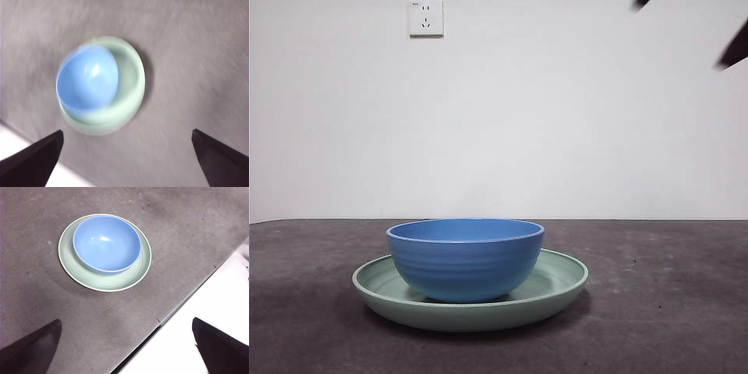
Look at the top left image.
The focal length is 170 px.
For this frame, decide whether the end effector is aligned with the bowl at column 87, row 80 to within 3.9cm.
nope
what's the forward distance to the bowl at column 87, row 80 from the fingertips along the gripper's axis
26.2cm
